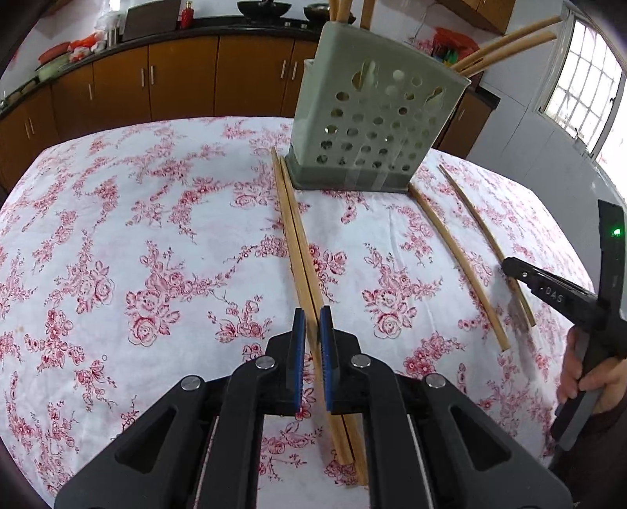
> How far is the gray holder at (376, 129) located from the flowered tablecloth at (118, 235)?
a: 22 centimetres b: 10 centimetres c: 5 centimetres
a
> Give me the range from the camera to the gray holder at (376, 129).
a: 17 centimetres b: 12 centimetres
a
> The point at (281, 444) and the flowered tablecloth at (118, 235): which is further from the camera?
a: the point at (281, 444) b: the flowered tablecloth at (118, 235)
b
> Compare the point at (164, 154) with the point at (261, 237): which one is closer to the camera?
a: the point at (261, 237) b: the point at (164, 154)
a
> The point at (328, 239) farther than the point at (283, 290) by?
3 centimetres
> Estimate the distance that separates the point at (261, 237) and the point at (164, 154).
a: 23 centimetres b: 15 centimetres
b
